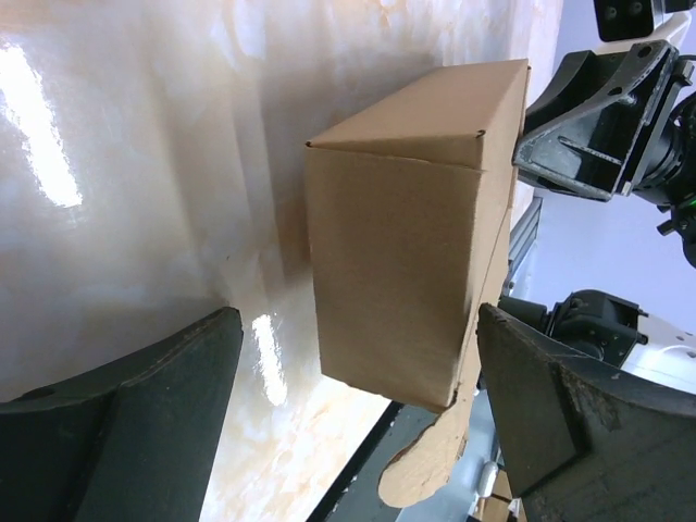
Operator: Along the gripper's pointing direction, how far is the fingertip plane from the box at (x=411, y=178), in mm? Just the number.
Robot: 14
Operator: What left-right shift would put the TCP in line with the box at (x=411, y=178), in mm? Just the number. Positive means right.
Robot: 15
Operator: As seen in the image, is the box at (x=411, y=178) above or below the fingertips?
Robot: above
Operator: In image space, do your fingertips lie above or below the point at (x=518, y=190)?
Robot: below
